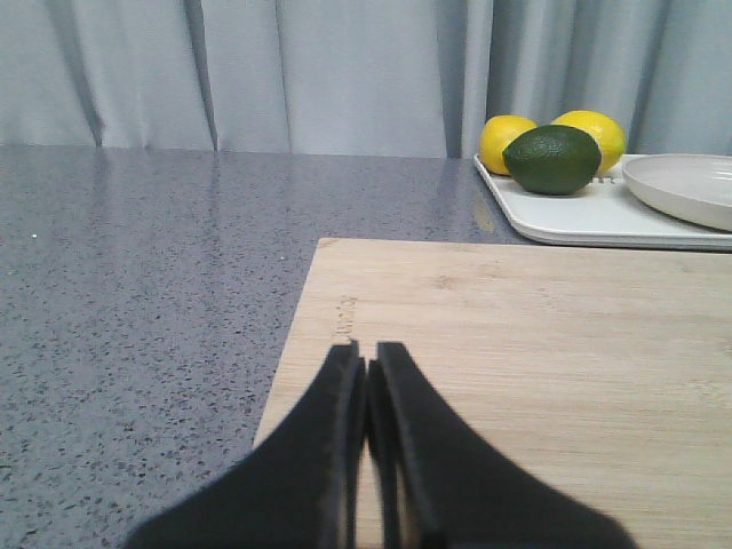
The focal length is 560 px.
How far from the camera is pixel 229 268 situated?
37.3 cm

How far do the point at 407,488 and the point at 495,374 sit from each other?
0.590 ft

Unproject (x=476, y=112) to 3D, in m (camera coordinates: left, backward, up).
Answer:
(-0.129, -0.663, 0.161)

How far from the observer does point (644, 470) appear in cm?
19.5

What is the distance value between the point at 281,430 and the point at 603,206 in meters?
0.485

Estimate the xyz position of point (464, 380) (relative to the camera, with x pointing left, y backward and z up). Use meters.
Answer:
(-0.042, -0.239, -0.056)

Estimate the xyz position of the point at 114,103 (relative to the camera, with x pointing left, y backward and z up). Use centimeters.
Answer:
(29.4, -66.0, 17.0)

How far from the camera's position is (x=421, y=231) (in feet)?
1.463

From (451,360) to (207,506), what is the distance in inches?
7.77

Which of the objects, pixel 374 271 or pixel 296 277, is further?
pixel 296 277

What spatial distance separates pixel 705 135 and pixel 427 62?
35.1 centimetres

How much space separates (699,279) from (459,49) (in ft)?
1.325

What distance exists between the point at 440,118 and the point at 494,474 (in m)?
0.625

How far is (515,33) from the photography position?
654mm

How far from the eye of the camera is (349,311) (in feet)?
0.952

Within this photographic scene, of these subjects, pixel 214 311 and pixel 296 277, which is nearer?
pixel 214 311

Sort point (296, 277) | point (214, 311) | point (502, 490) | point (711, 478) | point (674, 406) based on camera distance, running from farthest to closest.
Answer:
point (296, 277) → point (214, 311) → point (674, 406) → point (711, 478) → point (502, 490)

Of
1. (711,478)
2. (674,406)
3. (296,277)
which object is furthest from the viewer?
(296,277)

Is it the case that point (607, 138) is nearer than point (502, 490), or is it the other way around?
point (502, 490)

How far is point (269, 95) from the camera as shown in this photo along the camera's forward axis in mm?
654

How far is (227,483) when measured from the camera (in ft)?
0.224

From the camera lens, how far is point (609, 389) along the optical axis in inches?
9.28

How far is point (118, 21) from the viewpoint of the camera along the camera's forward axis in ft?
2.039
